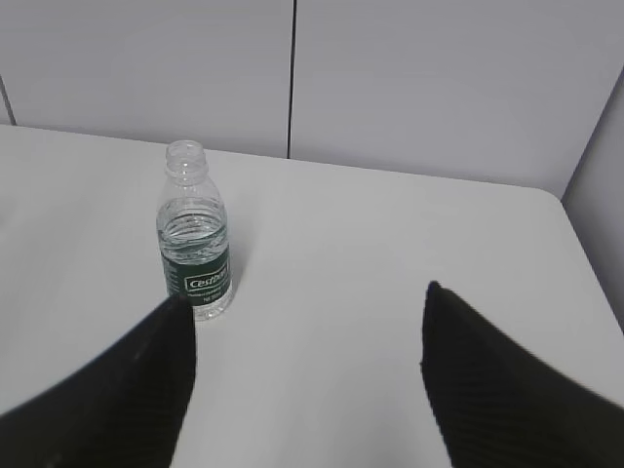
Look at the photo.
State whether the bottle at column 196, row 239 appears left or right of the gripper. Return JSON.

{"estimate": "left"}

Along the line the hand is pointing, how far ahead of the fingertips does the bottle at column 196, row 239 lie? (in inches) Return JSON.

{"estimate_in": 10.3}

